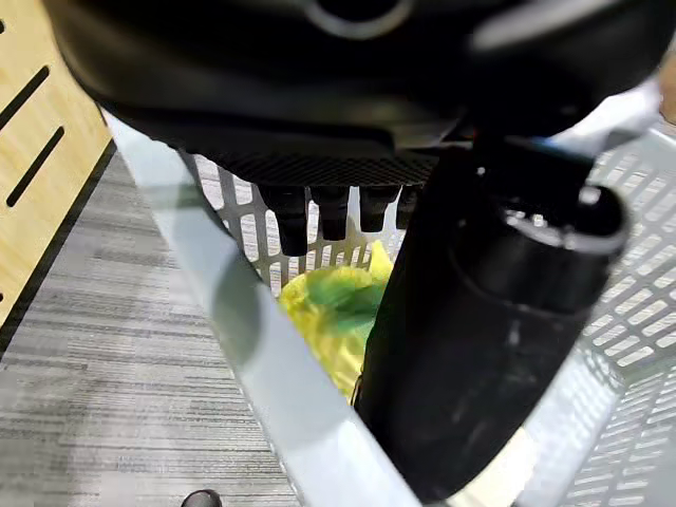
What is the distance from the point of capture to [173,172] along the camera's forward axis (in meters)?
0.104

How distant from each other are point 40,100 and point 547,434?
88.1cm

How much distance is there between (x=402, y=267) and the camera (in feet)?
0.198

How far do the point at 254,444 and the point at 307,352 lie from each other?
61.8 cm

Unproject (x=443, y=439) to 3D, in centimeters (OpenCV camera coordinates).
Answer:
(1.8, 3.5, 6.6)

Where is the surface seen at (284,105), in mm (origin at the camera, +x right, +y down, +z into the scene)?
(-10, -23, 46)

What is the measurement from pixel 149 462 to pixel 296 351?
25.47 inches

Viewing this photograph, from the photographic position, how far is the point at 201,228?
93mm

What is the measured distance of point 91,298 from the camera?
65.3 cm

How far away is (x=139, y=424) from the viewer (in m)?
0.561

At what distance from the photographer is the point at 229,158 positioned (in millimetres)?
68

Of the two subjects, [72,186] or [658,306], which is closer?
[658,306]

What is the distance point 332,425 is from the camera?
6.5 cm

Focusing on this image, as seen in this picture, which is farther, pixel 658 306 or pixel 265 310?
pixel 658 306

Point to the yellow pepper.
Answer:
(327,317)

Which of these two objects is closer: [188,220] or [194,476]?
[188,220]

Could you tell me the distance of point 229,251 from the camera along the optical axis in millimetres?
89

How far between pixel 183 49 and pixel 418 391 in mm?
64
